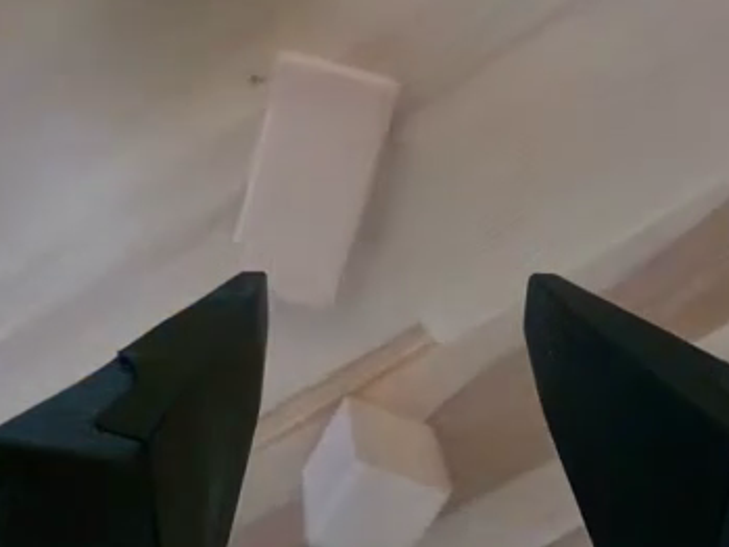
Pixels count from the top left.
Relative to my fingers, the tan bar is on my left.
The tan cube sits one hundred seventy-five millimetres from the camera.
Seen from the wrist camera, the tan cube is offset from the fingertips by three millimetres to the left.
